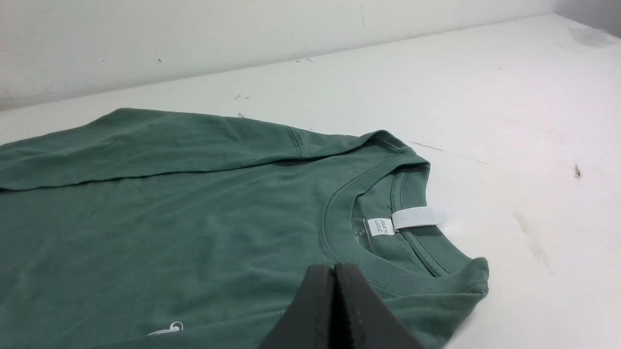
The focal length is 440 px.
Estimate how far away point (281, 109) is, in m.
0.581
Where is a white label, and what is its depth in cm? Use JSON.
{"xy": [380, 224], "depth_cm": 35.2}
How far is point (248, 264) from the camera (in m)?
0.343
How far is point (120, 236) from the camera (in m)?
0.395
